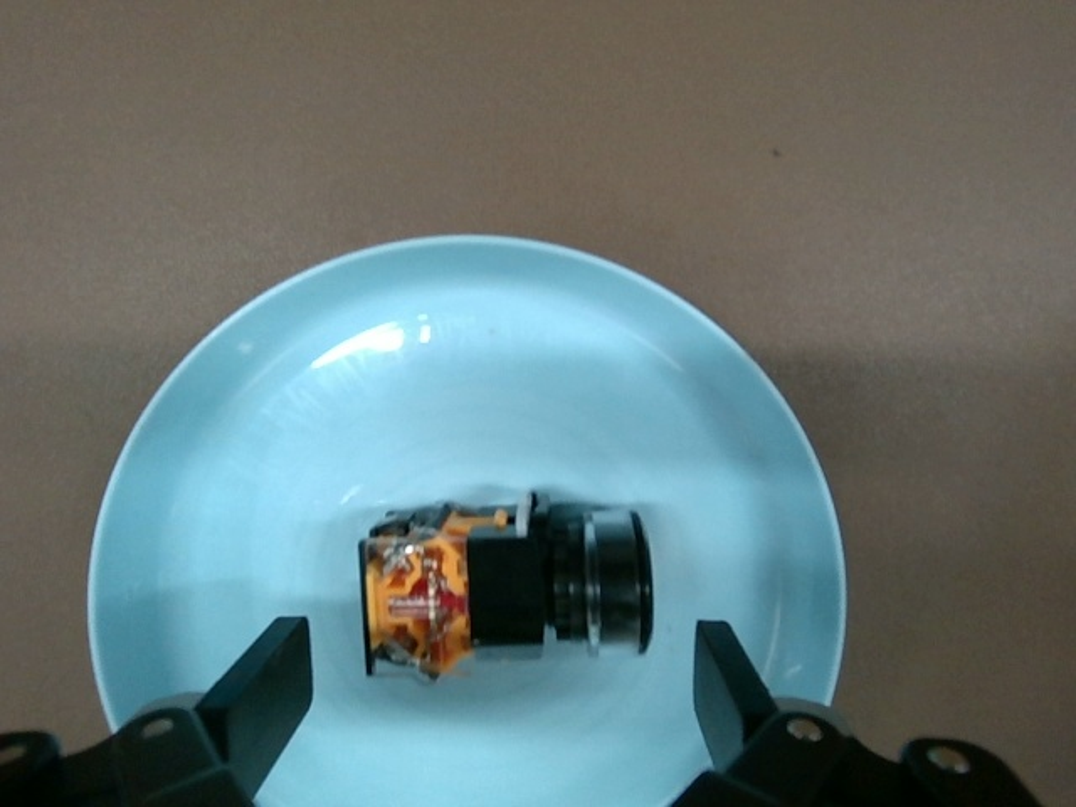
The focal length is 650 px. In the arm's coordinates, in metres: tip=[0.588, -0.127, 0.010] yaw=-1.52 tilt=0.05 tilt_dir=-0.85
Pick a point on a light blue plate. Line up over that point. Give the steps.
Light blue plate: at (471, 337)
Going straight down, the gripper lands at: (502, 657)
Offset right in the image ≈ -0.006 m
Offset up in the image ≈ 0.080 m
Image right, in the arm's axes = (cos(yaw), sin(yaw)) = (cos(-1.52), sin(-1.52)) = (0.051, -0.999)
Image up, in the arm's axes = (-sin(yaw), cos(yaw)) = (0.999, 0.051)
Move = offset right × image right + offset up × image up = -0.006 × (0.051, -0.999) + 0.080 × (0.999, 0.051) = (0.080, 0.010) m
New position = tip + move = (0.588, -0.127) + (0.080, 0.010) = (0.668, -0.117) m
Length of the move = √(0.080² + 0.010²) = 0.081 m
Lined up already (within 0.02 m)? 0.081 ≥ 0.02, so no
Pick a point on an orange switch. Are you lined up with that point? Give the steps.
Orange switch: at (506, 589)
Going straight down, the gripper lands at: (502, 657)
Offset right in the image ≈ 0.002 m
Offset up in the image ≈ 0.022 m
Image right, in the arm's axes = (cos(yaw), sin(yaw)) = (cos(-1.52), sin(-1.52)) = (0.051, -0.999)
Image up, in the arm's axes = (-sin(yaw), cos(yaw)) = (0.999, 0.051)
Move = offset right × image right + offset up × image up = 0.002 × (0.051, -0.999) + 0.022 × (0.999, 0.051) = (0.022, -0.001) m
New position = tip + move = (0.588, -0.127) + (0.022, -0.001) = (0.610, -0.128) m
Length of the move = √(0.022² + (-0.001)²) = 0.022 m
Lined up (within 0.02 m)? 0.022 ≥ 0.02, so no
